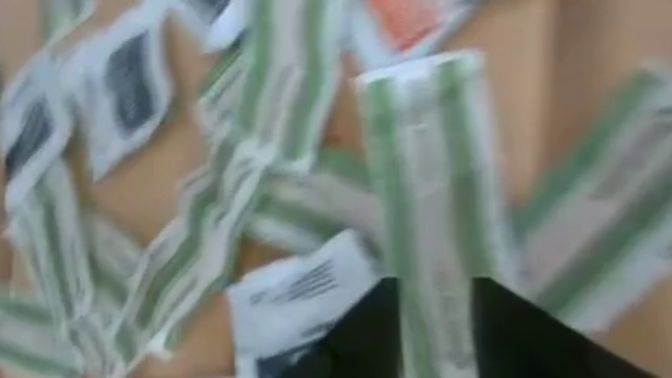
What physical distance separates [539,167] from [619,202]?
2.0 centimetres

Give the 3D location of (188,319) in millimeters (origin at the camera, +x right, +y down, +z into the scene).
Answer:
(-50, 45, 177)

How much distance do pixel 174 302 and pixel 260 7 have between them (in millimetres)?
104

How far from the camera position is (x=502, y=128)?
0.422ft

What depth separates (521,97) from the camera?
0.416ft

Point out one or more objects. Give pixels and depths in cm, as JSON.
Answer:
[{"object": "green-striped strip", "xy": [428, 196], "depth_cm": 13.7}]

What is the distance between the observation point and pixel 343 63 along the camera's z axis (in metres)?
0.15

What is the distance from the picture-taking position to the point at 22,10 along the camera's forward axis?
246mm

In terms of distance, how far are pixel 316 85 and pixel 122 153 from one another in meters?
0.09

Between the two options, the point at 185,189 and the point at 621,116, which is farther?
the point at 185,189

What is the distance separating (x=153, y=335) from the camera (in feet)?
0.60

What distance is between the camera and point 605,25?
0.386 ft

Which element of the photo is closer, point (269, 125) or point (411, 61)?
point (411, 61)

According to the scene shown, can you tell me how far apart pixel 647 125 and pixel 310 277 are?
0.10m

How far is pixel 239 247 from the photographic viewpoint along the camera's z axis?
16.9 cm

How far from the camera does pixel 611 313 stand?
0.11 meters

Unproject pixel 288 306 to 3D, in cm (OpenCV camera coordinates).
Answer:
(-1.4, 3.6, 15.4)

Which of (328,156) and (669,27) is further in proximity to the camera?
(328,156)
